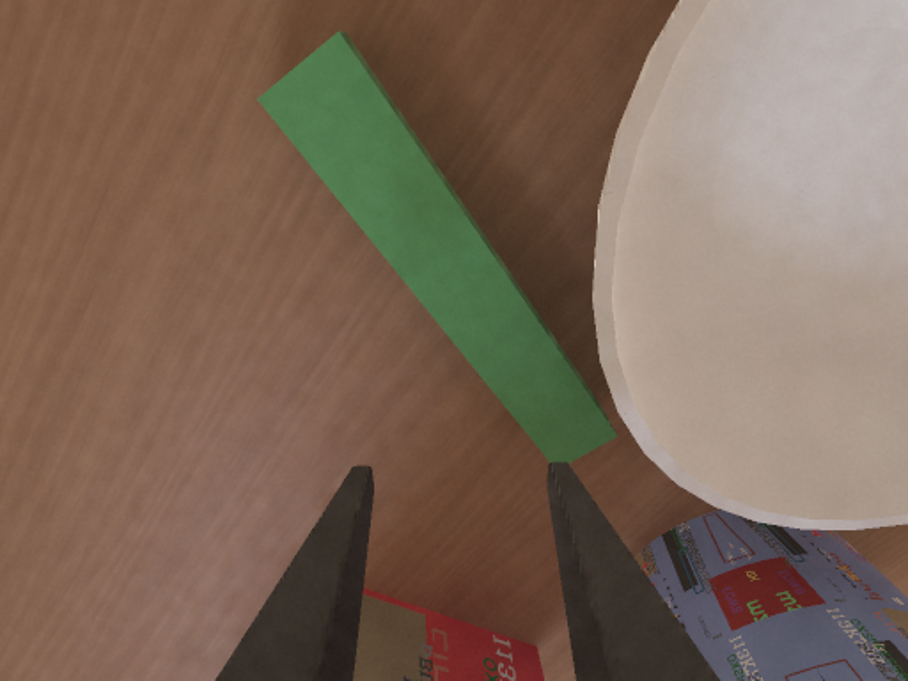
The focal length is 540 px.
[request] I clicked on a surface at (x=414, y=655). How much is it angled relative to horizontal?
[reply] 90°.
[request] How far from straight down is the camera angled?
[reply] 30°.
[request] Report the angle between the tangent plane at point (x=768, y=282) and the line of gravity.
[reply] 86°.
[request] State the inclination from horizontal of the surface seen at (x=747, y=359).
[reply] 46°.
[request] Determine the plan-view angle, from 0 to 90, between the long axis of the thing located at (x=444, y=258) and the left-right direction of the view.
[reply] 56°.
